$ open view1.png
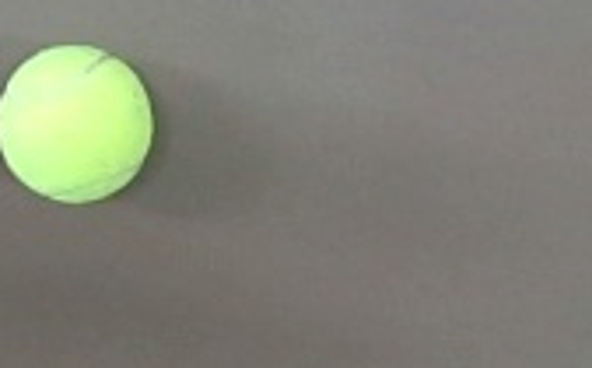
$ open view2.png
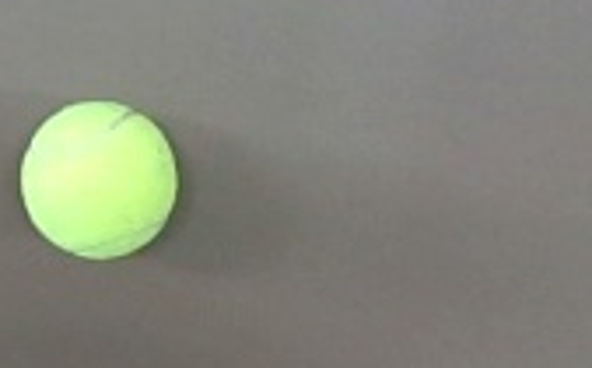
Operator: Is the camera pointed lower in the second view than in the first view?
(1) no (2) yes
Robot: (1) no
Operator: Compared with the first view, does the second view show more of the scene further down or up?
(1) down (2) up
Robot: (2) up
